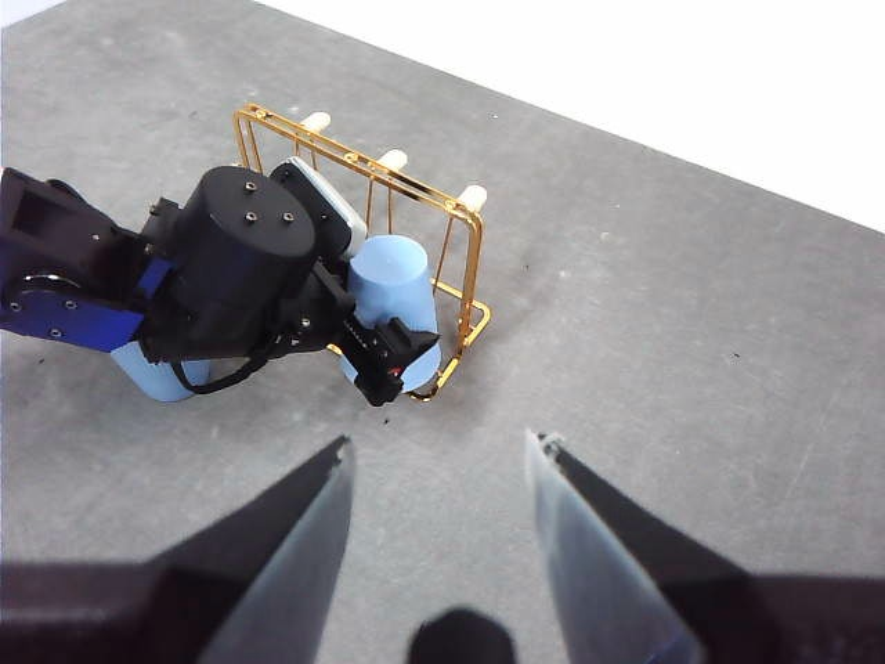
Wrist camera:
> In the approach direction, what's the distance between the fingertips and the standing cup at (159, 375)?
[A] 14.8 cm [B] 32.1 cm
B
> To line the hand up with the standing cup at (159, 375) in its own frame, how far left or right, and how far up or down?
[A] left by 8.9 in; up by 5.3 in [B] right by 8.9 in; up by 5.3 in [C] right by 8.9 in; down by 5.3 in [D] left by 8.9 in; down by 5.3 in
D
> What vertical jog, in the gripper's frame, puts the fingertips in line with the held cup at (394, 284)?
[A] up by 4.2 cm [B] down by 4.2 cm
B
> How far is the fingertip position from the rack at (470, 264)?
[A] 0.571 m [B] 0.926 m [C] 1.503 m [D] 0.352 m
D
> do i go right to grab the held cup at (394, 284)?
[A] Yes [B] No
B
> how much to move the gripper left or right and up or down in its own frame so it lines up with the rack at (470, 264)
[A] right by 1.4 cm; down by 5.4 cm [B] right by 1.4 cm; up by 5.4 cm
A
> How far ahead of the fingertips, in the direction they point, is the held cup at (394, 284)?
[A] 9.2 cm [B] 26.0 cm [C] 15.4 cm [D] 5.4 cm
B
